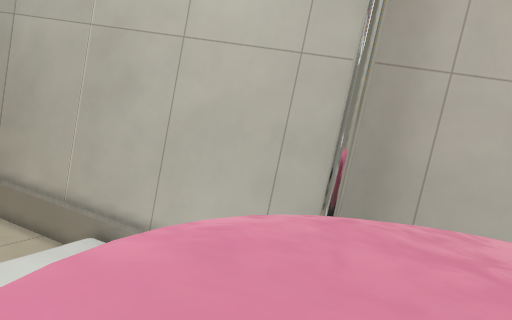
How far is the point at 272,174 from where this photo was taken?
0.879 m

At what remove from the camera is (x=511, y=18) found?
0.702 m

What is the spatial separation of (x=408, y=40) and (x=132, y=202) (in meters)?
0.756

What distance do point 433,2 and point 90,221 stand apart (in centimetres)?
94.8

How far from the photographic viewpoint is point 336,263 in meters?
0.175

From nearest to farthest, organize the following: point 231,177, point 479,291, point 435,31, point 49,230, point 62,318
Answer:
point 62,318 → point 479,291 → point 435,31 → point 231,177 → point 49,230

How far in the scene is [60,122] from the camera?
43.67 inches

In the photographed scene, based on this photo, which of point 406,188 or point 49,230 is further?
point 49,230

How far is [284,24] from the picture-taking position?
2.815ft

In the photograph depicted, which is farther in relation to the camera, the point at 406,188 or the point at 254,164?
the point at 254,164

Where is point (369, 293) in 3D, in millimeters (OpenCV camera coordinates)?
(43, 51, 149)

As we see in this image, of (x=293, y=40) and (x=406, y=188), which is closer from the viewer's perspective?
(x=406, y=188)

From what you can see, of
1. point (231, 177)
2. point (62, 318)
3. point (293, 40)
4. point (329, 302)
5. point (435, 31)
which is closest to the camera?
point (62, 318)

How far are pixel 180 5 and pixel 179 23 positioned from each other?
4.3 centimetres

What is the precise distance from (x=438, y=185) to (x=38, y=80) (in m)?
1.090

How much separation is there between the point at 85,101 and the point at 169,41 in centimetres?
30.5

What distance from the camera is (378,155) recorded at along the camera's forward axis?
0.794 meters

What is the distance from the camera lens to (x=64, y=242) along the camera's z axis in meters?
1.070

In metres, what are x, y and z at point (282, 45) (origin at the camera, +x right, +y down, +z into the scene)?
(0.058, -0.252, 0.861)

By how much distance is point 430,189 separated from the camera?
760 millimetres

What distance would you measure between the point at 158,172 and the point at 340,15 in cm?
56.6

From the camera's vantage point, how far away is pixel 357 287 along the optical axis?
15.3 centimetres

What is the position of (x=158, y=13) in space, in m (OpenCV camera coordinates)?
(-0.243, -0.366, 0.977)
